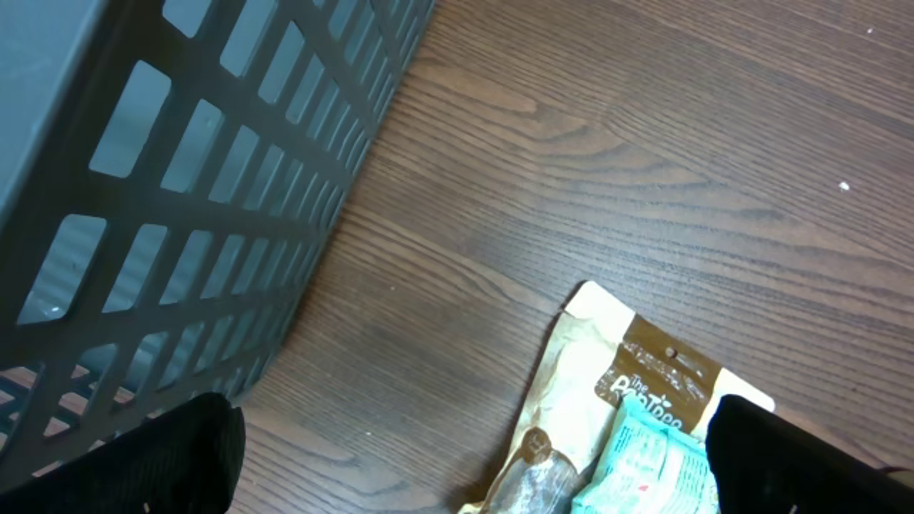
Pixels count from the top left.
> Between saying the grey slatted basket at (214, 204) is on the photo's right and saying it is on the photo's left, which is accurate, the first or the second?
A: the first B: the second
B
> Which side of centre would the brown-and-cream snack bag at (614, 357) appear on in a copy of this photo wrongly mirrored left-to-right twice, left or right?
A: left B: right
B
